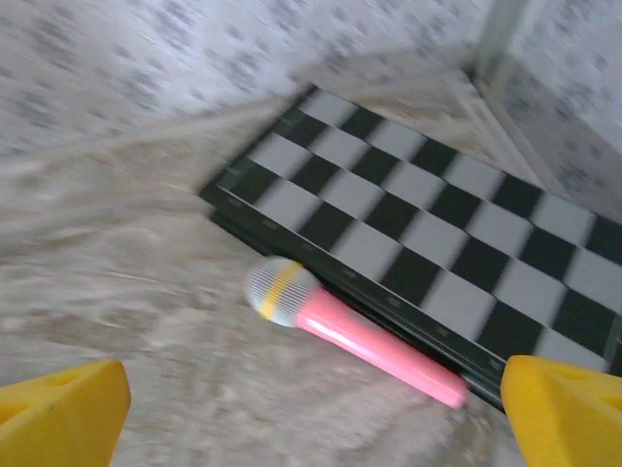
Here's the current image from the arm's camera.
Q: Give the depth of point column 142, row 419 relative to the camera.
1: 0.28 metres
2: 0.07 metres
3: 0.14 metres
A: 1: 0.28 metres
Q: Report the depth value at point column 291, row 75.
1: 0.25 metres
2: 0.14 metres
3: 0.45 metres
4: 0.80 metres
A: 3: 0.45 metres
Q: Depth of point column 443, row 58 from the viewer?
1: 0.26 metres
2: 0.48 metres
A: 2: 0.48 metres
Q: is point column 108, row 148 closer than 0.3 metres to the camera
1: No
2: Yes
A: 1: No
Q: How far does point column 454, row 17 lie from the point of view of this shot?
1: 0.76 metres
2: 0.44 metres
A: 2: 0.44 metres
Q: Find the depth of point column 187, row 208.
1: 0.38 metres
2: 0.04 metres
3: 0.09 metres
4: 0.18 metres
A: 1: 0.38 metres
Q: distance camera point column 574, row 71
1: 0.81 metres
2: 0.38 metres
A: 2: 0.38 metres
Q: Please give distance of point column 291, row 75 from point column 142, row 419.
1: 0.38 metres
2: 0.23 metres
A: 1: 0.38 metres
